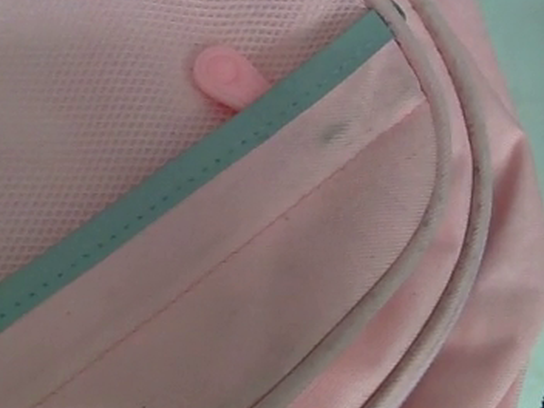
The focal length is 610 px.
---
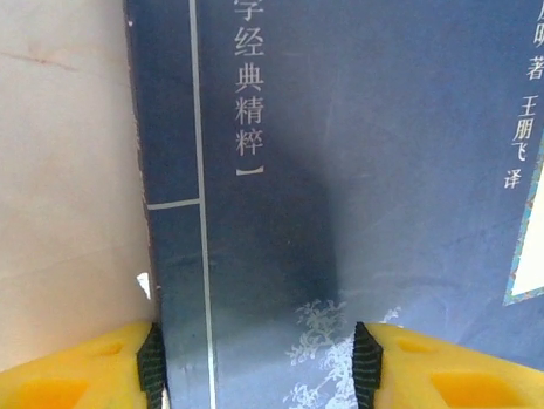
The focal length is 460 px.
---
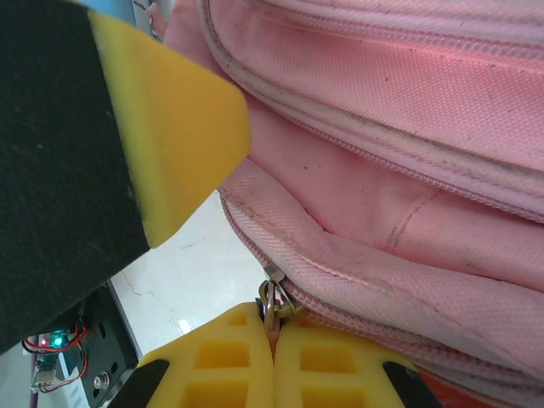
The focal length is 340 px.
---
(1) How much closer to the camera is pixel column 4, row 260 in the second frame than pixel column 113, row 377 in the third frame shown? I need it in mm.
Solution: 199 millimeters
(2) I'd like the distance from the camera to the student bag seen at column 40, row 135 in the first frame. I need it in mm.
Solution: 146 millimeters
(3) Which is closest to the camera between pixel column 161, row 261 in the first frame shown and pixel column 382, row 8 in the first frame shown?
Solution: pixel column 161, row 261 in the first frame shown
